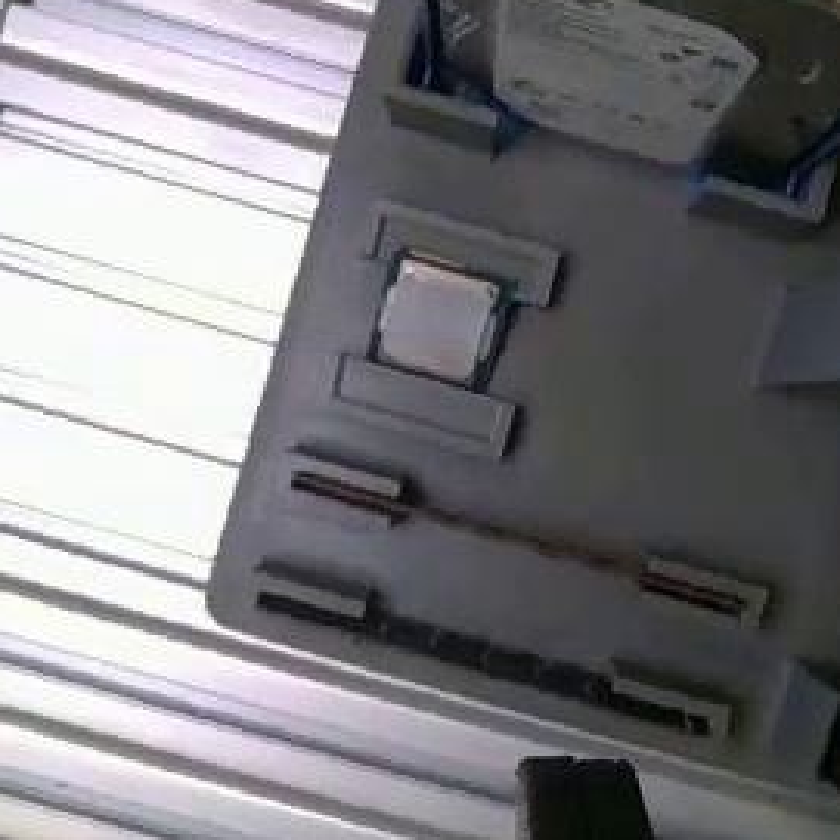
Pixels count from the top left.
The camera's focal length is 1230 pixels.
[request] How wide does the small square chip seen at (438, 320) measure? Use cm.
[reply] ~3.6 cm
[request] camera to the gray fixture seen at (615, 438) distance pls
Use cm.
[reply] ~37.0 cm
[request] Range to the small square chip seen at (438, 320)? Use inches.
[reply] ~14.2 in
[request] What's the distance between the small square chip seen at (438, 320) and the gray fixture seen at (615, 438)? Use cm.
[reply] ~6.4 cm
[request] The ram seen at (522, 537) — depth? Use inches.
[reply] ~14.5 in
